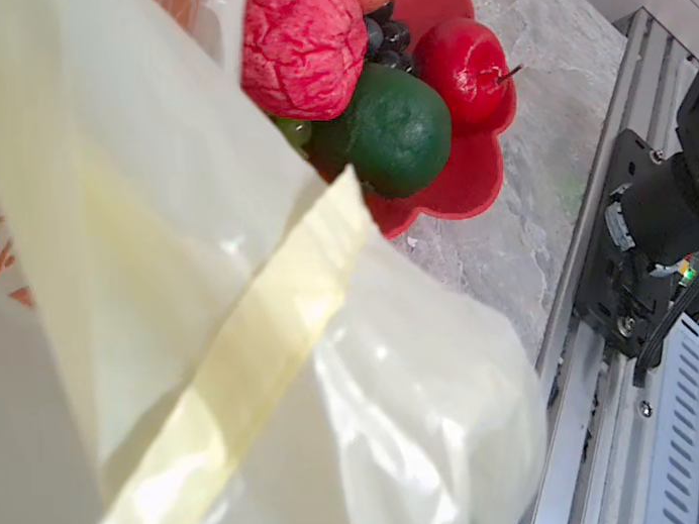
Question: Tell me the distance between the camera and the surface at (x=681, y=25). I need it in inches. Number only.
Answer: 26.6

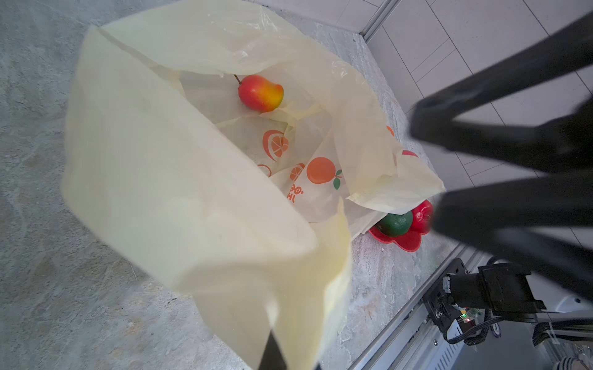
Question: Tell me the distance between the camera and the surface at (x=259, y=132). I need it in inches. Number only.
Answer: 14.2

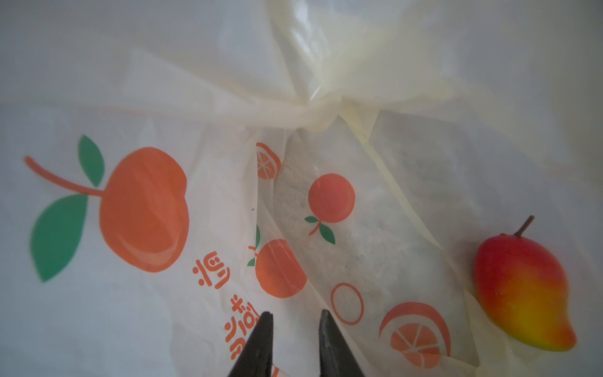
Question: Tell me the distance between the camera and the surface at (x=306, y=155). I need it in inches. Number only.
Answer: 8.4

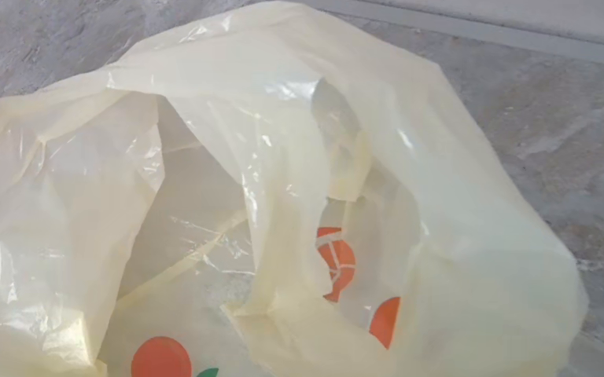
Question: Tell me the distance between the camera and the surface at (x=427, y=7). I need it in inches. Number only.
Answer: 21.4

